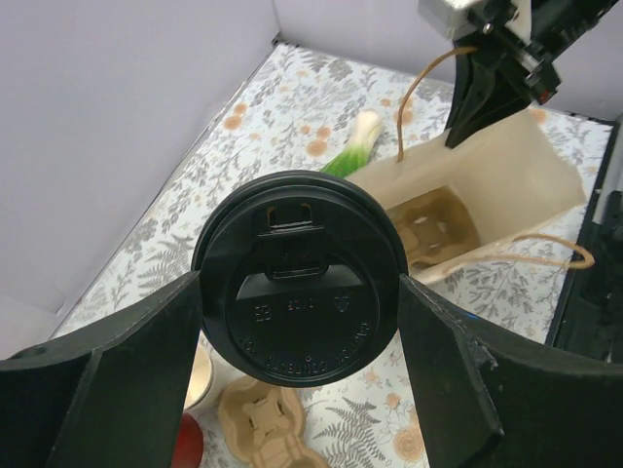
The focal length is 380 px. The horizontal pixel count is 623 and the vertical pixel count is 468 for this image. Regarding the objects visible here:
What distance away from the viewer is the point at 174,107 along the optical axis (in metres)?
0.744

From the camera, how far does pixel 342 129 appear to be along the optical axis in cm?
76.3

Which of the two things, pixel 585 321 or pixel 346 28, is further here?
pixel 346 28

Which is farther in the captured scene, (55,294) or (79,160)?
(55,294)

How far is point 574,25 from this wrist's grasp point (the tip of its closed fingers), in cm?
29.0

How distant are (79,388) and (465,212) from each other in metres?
0.594

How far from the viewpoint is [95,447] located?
73 mm

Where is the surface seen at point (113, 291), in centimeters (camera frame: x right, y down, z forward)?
(-34.3, 9.6, 68.4)

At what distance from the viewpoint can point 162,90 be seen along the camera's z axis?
703 mm

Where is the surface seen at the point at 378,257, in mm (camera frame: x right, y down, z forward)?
(27, 7, 140)

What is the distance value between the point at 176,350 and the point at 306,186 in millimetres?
70

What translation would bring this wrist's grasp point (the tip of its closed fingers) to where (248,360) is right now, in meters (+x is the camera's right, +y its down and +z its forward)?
(-0.021, 0.031, 0.003)

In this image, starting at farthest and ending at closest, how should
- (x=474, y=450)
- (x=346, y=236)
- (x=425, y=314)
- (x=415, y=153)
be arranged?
1. (x=415, y=153)
2. (x=346, y=236)
3. (x=425, y=314)
4. (x=474, y=450)

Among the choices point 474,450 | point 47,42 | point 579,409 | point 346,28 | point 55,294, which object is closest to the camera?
point 579,409

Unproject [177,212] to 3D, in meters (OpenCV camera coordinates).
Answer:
(-0.244, -0.049, 0.739)

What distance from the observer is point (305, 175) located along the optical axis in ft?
0.460

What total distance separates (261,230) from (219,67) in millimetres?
779

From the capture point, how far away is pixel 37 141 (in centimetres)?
54.7

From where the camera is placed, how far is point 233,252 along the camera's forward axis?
0.138m

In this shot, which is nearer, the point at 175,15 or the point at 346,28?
the point at 175,15

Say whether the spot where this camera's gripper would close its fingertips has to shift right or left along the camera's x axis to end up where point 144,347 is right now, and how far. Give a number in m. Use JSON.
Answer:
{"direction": "left", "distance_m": 0.037}

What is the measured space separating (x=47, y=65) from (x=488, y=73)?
56.0 cm

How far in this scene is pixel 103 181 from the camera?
0.667 metres

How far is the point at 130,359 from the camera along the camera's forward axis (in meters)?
0.085

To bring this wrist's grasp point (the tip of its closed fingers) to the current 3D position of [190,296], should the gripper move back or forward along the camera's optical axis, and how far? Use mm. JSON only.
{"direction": "back", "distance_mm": 20}

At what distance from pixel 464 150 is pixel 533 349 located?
1.373ft

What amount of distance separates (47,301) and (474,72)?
28.40 inches
